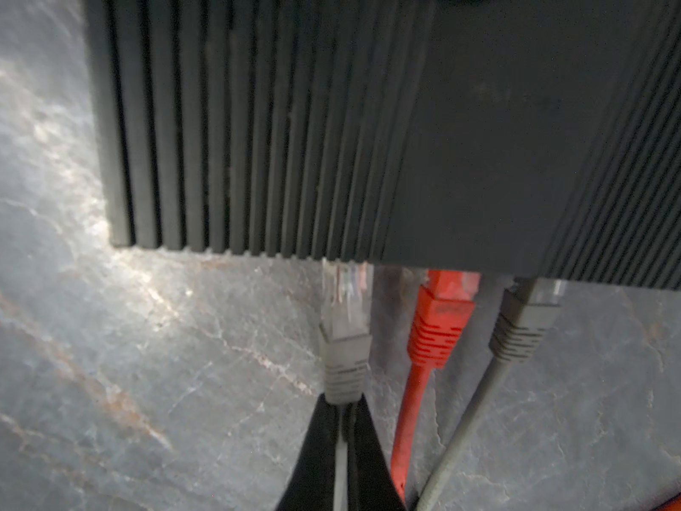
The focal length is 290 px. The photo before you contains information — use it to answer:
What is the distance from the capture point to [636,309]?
118 millimetres

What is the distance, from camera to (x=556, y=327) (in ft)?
0.378

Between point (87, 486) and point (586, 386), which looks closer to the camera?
point (87, 486)

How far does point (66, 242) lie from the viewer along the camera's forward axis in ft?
0.245

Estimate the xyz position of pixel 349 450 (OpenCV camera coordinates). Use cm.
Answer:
(0.2, 4.4, 7.2)

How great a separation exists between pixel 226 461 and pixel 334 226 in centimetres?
11.1

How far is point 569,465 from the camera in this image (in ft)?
0.511

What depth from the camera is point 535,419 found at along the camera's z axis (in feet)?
0.445

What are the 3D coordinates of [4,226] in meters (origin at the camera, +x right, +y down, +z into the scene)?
(-0.085, -0.007, 0.071)

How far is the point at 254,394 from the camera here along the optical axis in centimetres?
10.4

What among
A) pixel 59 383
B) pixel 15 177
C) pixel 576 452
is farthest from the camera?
pixel 576 452

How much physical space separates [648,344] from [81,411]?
0.223 metres

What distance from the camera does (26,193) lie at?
0.226 ft

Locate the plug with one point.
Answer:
(345, 318)

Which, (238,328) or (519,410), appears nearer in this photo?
(238,328)

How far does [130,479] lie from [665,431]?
0.843 feet

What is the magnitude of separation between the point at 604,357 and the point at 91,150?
19.5cm

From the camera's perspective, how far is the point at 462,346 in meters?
0.111

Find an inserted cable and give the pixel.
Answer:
(440, 327)
